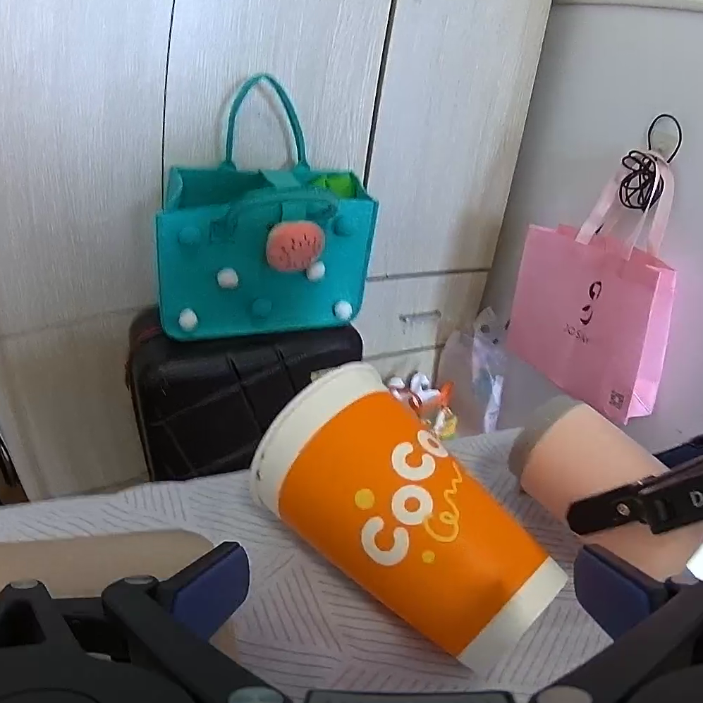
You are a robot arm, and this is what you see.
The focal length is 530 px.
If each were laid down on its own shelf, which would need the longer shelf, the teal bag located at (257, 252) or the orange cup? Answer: the teal bag
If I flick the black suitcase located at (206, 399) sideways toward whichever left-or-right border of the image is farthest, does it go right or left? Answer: right
